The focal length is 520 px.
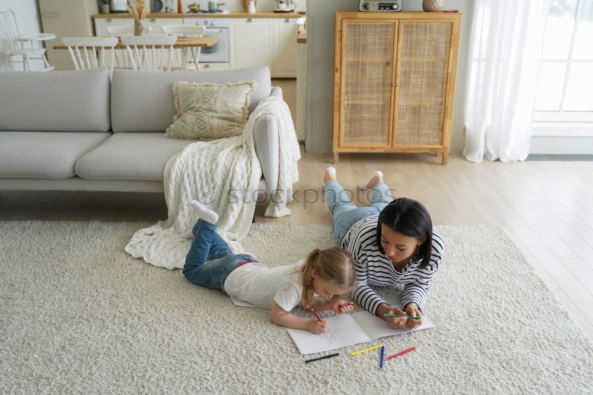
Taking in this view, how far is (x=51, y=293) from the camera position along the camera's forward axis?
2168mm

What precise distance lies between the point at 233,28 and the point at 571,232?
15.3 ft

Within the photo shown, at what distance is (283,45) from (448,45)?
308 centimetres

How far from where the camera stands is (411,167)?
3.77 meters

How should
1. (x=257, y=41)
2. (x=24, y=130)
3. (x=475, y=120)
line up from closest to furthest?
(x=24, y=130) → (x=475, y=120) → (x=257, y=41)

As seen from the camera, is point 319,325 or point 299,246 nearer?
point 319,325

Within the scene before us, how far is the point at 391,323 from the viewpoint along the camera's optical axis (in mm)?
1906

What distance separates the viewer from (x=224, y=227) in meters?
2.64

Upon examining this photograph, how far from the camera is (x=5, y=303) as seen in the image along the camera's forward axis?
2.10m

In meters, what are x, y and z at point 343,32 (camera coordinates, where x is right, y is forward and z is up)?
(0.31, 3.53, 1.11)

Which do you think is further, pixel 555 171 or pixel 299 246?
pixel 555 171

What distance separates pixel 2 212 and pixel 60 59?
3.83 metres

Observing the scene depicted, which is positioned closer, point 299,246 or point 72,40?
point 299,246

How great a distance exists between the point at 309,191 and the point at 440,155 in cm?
125

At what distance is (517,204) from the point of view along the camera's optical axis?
10.2ft

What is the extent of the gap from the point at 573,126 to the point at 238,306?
10.5ft

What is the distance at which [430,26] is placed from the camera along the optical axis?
3514mm

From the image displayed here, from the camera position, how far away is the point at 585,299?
214cm

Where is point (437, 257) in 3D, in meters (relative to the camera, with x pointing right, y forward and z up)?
(0.52, 1.92, -0.22)

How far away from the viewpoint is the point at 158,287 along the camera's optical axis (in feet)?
7.27

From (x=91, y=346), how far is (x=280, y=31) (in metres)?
5.06

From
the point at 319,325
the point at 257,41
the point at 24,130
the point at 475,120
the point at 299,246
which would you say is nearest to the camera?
the point at 319,325

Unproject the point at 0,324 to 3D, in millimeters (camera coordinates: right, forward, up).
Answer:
(-1113, 1969, -476)
